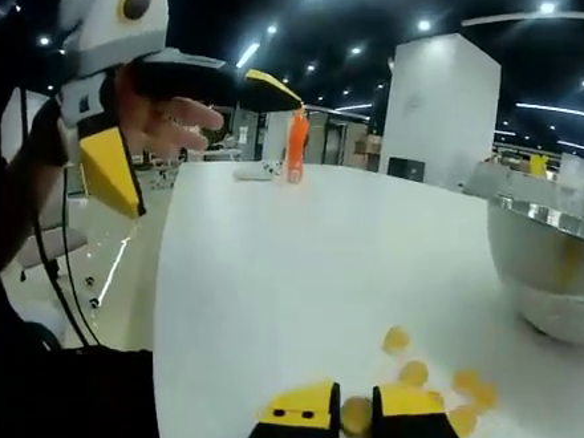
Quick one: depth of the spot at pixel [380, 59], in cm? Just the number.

395.1

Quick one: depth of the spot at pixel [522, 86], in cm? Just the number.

300.9

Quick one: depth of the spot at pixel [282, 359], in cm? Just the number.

13.6

